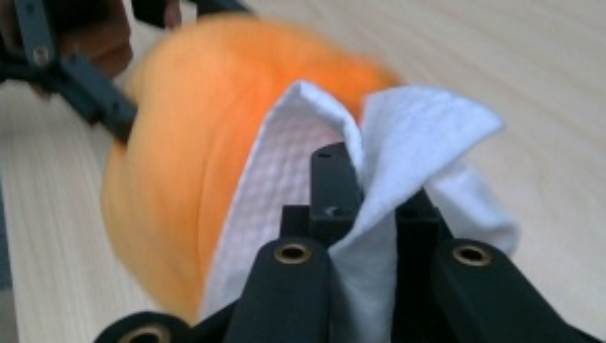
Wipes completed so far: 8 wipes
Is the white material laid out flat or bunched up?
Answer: It is bunched up and creased, with its edges sticking up.
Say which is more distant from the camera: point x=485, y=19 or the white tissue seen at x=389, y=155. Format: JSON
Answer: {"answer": "point x=485, y=19"}
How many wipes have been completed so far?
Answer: 8 wipes
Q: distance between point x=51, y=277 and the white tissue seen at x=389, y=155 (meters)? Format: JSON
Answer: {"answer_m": 0.221}
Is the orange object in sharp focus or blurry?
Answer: Blurry
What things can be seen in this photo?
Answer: A soft orange object, a piece of white cloth or tissue, black gripper parts and a light wood-grain surface are in view.
